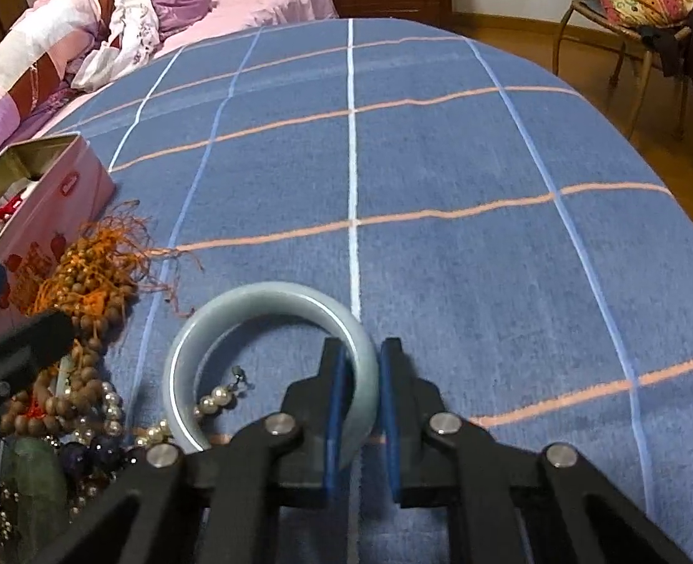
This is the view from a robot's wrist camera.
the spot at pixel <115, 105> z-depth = 0.292 metres
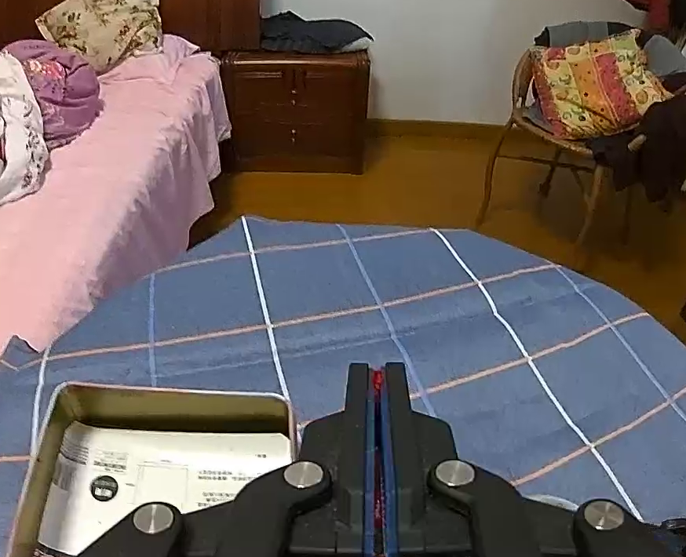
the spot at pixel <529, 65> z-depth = 1.405 metres
